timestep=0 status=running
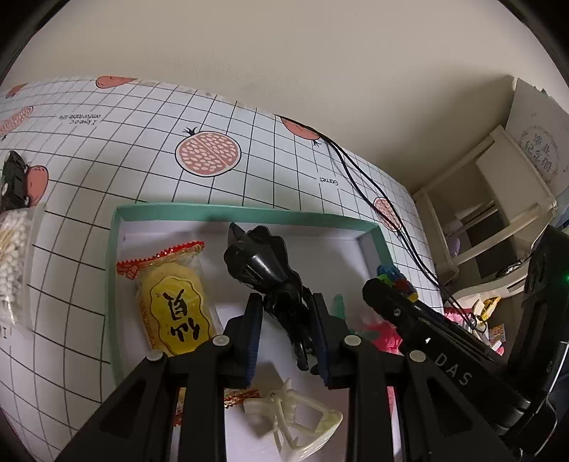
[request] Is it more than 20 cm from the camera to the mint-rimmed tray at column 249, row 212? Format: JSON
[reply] {"estimate": false}
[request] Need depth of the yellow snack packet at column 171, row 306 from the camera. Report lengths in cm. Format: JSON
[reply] {"estimate_cm": 9.6}
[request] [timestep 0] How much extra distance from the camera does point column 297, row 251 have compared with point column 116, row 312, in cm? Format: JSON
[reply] {"estimate_cm": 9.2}
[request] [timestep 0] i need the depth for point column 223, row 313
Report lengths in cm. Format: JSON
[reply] {"estimate_cm": 13.2}
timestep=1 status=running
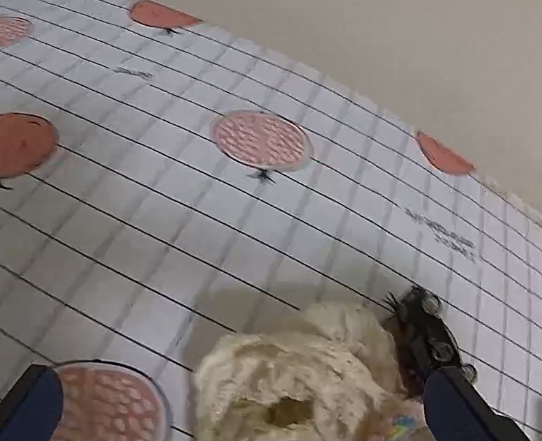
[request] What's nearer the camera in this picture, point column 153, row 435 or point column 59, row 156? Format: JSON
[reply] {"estimate": "point column 153, row 435"}
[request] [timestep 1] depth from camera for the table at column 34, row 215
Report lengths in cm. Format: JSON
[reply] {"estimate_cm": 21.1}
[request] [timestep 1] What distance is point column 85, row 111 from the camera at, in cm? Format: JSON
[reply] {"estimate_cm": 26.6}
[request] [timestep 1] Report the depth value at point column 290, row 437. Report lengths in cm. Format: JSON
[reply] {"estimate_cm": 15.6}
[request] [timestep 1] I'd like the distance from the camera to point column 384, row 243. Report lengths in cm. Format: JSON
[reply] {"estimate_cm": 27.9}
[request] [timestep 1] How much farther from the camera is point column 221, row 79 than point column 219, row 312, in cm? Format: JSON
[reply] {"estimate_cm": 11.2}
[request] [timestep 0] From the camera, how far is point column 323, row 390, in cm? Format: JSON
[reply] {"estimate_cm": 13.9}
